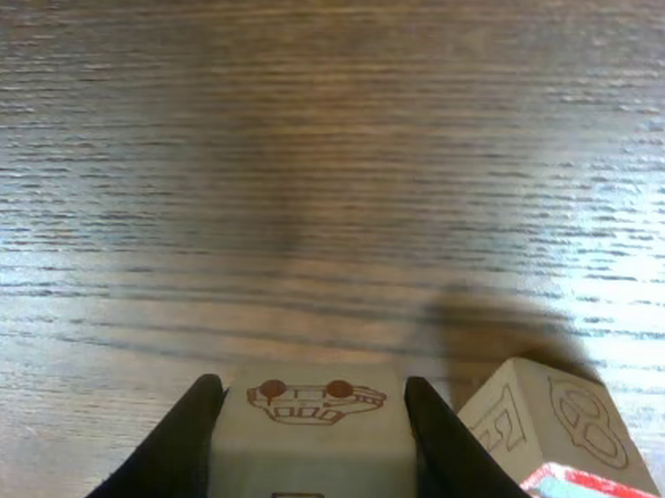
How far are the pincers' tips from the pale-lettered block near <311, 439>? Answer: 2.2 cm
